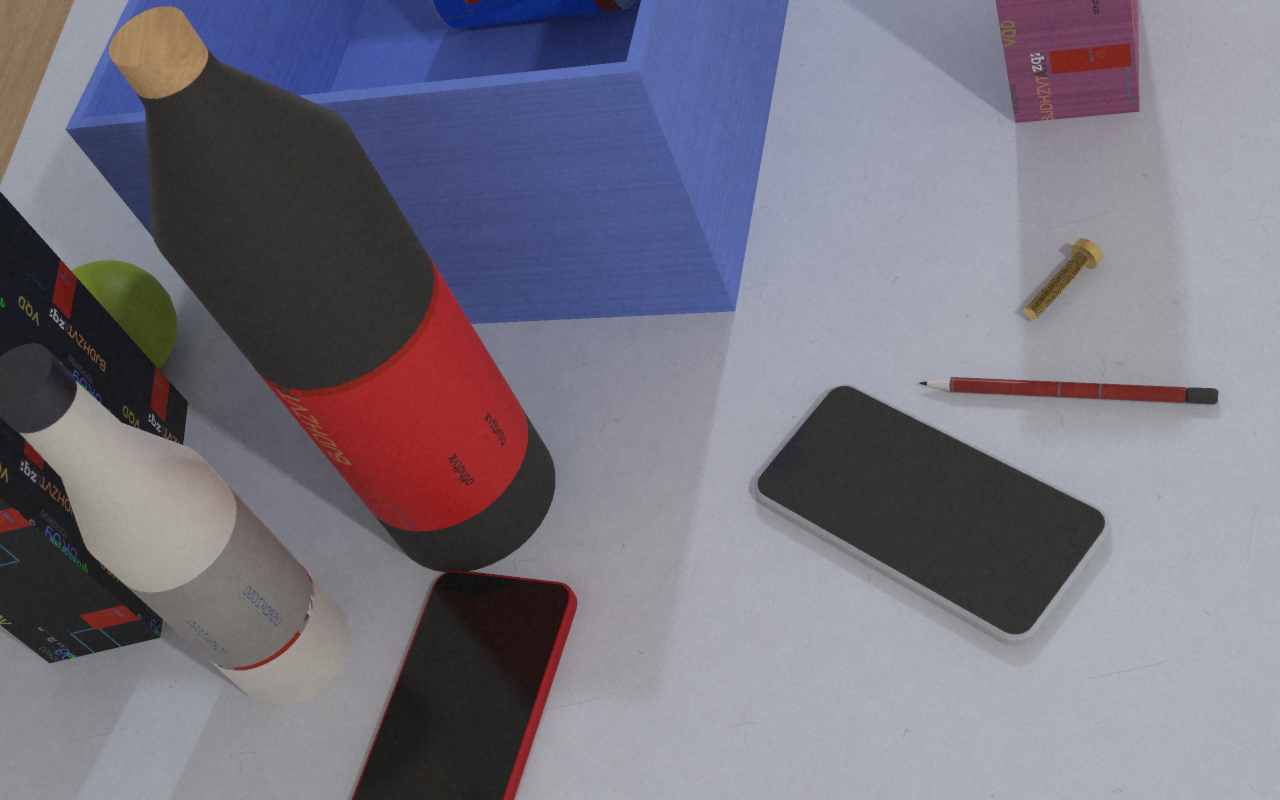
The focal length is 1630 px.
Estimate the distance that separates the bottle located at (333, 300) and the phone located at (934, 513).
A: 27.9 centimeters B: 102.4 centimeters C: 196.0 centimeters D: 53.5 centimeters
A
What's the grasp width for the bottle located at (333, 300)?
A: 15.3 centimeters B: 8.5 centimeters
B
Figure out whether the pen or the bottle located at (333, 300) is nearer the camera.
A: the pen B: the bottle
B
